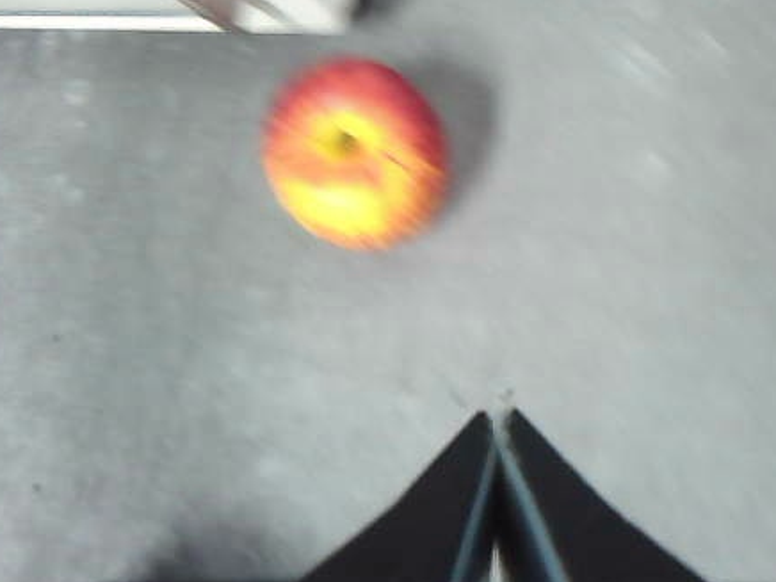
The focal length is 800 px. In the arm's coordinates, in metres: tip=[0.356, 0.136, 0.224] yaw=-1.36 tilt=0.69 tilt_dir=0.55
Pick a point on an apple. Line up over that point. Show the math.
Apple: pixel (355, 148)
Going straight down, the gripper lands at: (640, 491)
Gap right in the picture ≈ -0.099 m
Gap up in the picture ≈ 0.126 m
Picture right, in the arm's axes = (cos(yaw), sin(yaw)) = (cos(-1.36), sin(-1.36)) = (0.209, -0.978)
Picture up, in the arm's axes = (-sin(yaw), cos(yaw)) = (0.978, 0.209)
Move = gap right × picture right + gap up × picture up = -0.099 × (0.209, -0.978) + 0.126 × (0.978, 0.209) = (0.103, 0.123) m
Goal = tip + move = (0.356, 0.136) + (0.103, 0.123) = (0.459, 0.259) m
Distance to move = √(0.103² + 0.123²) = 0.160 m
Lined up to begin with (within 0.02 m)? 0.160 ≥ 0.02, so no
